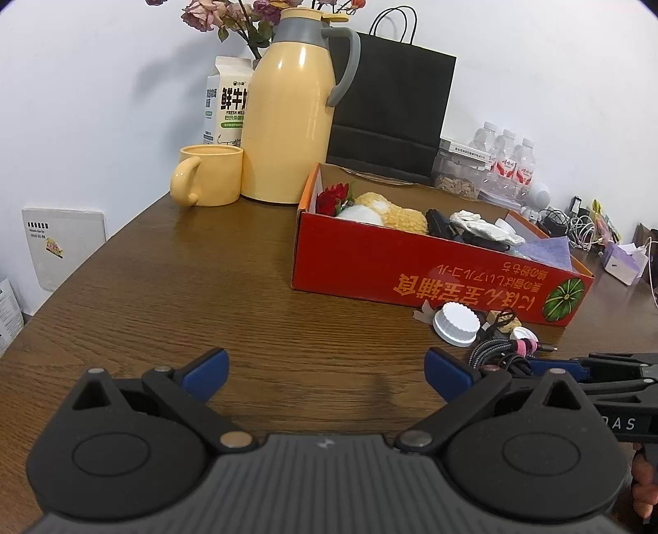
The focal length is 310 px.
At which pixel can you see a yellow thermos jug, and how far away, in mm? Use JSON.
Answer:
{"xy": [288, 111], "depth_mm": 385}

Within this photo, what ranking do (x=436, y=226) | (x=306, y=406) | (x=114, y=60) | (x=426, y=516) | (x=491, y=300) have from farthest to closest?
(x=114, y=60)
(x=436, y=226)
(x=491, y=300)
(x=306, y=406)
(x=426, y=516)

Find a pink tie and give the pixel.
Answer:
(522,348)

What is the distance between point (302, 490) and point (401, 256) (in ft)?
0.699

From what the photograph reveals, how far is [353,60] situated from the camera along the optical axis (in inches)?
13.81

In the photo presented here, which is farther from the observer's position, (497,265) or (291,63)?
(291,63)

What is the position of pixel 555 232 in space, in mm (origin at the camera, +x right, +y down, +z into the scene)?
(642, -117, 690)

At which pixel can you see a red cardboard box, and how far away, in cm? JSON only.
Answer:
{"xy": [411, 271], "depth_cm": 24.8}

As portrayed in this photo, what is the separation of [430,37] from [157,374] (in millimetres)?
777

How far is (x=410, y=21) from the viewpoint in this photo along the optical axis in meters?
0.502

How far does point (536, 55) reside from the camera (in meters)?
0.512

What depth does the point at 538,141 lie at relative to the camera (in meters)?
0.639

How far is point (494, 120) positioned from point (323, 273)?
2.228 feet

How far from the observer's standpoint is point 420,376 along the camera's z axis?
0.653 ft

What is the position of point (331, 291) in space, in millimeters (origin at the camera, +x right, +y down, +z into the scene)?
(3, 15, 263)

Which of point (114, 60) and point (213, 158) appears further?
point (114, 60)

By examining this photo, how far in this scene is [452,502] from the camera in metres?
0.039

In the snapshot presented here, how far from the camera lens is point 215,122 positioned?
453 mm

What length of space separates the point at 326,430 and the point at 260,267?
6.92 inches

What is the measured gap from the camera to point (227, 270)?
10.80 inches

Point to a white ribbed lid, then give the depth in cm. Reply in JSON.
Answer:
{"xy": [455, 323], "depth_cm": 22.9}
